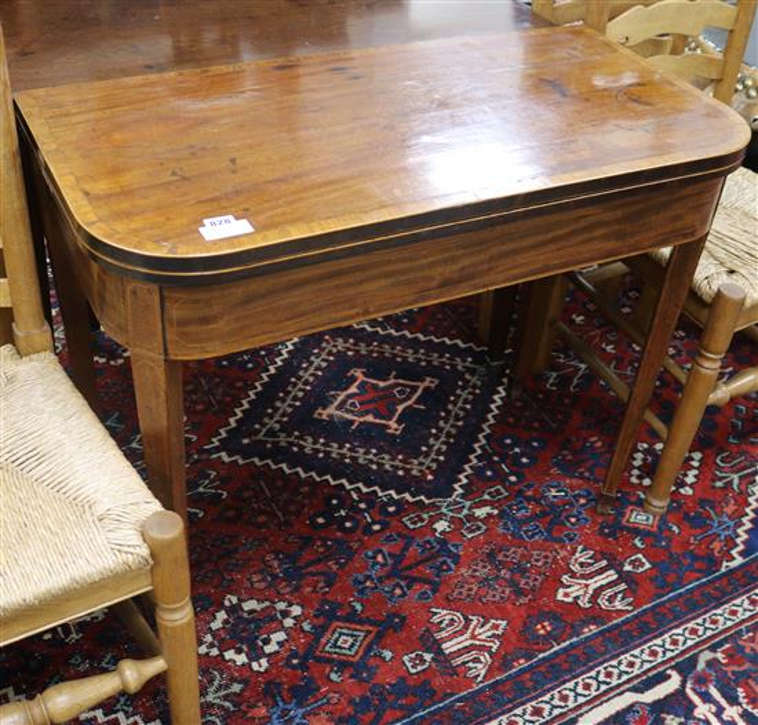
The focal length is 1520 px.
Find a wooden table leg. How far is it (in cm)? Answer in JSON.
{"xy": [652, 361], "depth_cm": 252.3}
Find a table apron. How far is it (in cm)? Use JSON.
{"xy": [400, 270], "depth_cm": 211.0}
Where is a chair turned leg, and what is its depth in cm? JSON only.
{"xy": [695, 393], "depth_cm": 256.3}
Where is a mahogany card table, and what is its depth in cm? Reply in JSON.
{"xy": [359, 193], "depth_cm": 208.5}
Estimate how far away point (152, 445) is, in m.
2.138
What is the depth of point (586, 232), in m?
2.225
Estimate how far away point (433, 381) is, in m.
2.979
